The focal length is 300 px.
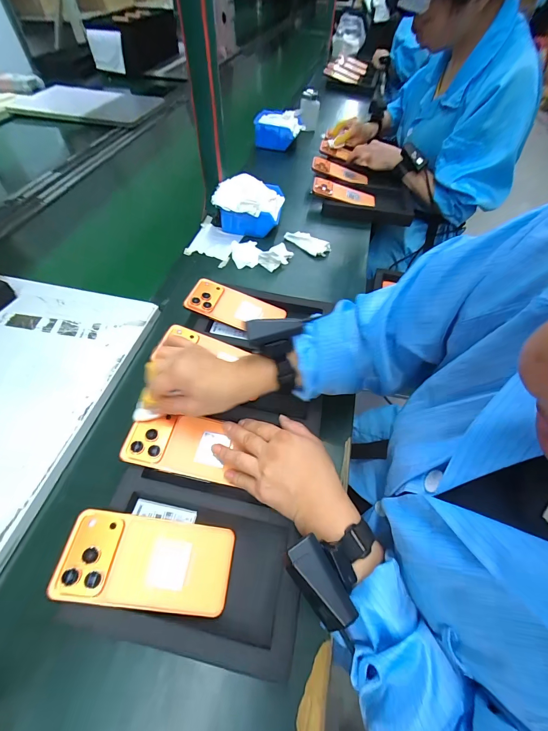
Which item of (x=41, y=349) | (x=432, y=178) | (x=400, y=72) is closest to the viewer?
(x=41, y=349)

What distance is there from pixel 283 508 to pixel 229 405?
0.127m

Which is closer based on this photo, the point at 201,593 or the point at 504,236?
the point at 504,236

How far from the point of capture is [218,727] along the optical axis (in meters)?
0.266

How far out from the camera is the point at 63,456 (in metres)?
0.373

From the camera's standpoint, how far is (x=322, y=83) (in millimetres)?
1357

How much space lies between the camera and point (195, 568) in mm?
312

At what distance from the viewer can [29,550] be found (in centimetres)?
31.7

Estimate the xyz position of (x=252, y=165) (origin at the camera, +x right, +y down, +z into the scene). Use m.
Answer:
(-0.074, -0.693, 1.056)

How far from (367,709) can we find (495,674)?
0.405 ft

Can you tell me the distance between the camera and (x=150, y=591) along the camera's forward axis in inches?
11.57

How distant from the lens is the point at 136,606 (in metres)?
0.288

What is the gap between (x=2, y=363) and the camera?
0.440 meters

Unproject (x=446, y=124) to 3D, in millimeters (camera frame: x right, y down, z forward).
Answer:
(421, -587, 742)

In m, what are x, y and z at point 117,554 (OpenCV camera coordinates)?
(-0.157, 0.190, 0.305)

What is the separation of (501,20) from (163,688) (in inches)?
49.09

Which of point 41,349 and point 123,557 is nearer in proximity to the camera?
point 123,557

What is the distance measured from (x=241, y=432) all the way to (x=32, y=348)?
0.355m

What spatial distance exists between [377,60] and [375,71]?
0.174 ft

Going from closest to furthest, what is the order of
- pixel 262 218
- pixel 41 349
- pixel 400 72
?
pixel 41 349 < pixel 262 218 < pixel 400 72

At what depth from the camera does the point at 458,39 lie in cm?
74.4

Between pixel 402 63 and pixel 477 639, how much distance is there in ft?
7.021

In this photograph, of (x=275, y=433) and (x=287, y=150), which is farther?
(x=287, y=150)
